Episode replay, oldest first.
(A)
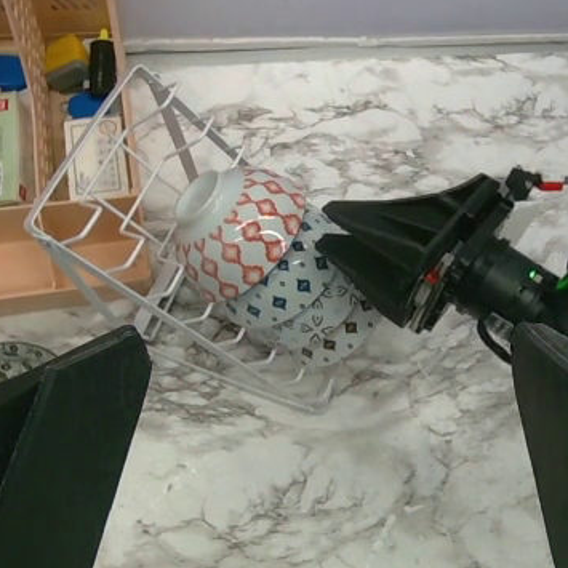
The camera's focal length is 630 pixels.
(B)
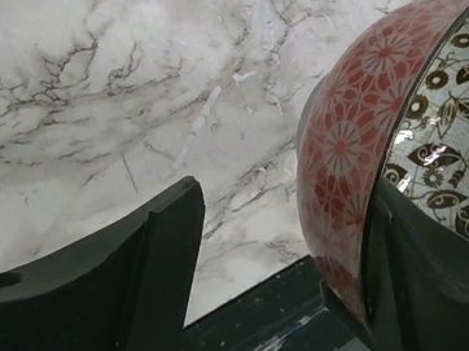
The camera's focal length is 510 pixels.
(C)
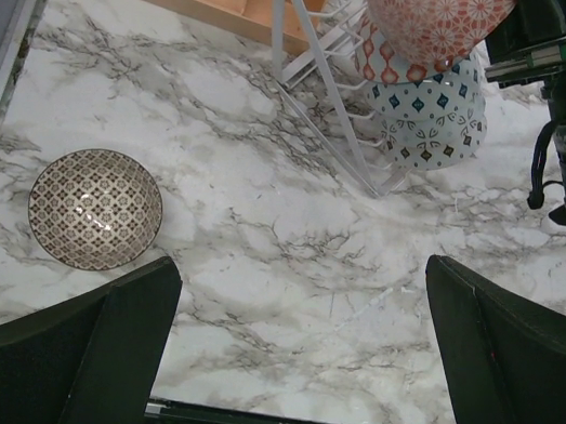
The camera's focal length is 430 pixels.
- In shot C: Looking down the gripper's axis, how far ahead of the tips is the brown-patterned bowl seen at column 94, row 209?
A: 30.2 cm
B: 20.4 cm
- B
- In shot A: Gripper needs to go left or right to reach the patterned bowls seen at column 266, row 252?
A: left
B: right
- A
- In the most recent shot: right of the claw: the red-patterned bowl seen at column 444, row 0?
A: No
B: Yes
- B
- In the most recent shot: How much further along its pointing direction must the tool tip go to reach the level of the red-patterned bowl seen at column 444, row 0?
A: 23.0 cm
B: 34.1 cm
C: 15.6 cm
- C
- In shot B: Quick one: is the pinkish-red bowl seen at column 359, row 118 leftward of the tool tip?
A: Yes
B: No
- B
